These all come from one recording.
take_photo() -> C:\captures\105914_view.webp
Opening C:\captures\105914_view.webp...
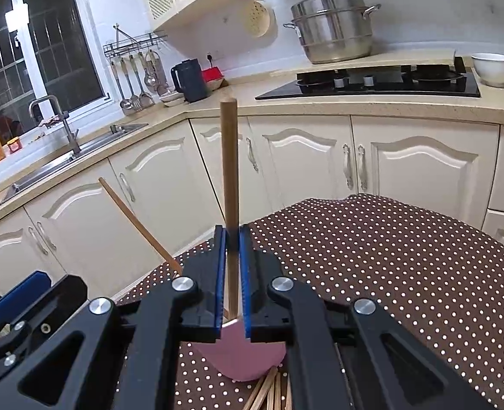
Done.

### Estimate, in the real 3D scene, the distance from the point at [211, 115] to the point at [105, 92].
approx. 921 millimetres

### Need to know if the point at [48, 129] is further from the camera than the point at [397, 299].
yes

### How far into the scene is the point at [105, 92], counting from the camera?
approx. 1413 millimetres

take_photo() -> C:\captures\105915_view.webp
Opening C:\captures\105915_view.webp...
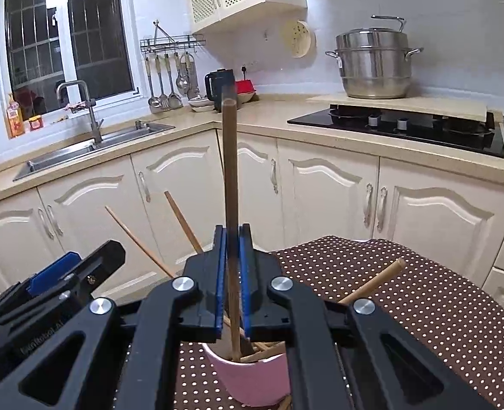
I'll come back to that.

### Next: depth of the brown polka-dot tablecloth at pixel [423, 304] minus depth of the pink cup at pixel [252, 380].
approx. 107 millimetres

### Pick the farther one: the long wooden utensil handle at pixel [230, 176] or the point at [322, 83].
the point at [322, 83]

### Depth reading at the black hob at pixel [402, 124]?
approx. 649 millimetres

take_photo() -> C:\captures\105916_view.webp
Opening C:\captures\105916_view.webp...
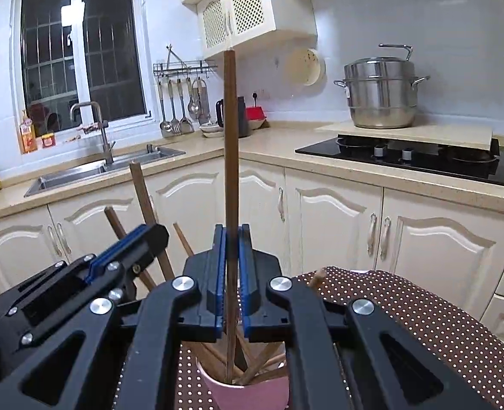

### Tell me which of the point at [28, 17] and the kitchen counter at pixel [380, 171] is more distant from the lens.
the point at [28, 17]

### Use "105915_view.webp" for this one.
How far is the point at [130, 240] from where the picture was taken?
approx. 1129 millimetres

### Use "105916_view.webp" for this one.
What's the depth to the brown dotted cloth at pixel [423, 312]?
approx. 319 millimetres

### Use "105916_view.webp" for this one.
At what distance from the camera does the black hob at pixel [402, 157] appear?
approx. 707 millimetres

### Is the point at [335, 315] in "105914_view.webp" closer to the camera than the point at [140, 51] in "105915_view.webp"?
yes

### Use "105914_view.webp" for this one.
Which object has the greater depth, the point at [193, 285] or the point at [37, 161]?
the point at [37, 161]

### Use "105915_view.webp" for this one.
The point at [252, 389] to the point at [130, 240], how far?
approx. 1087 millimetres

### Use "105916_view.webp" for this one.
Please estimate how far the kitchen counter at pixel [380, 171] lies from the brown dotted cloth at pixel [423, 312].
approx. 450 millimetres

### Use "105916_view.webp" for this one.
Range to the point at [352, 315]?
approx. 73 millimetres

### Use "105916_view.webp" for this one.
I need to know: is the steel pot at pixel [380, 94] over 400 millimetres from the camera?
yes

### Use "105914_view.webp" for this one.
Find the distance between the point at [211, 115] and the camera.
approx. 1057 millimetres

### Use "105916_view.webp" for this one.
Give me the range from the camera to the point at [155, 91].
approx. 1532 millimetres

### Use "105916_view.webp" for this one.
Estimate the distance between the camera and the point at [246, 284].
approx. 88 millimetres

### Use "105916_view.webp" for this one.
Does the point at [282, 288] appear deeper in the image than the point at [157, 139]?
no

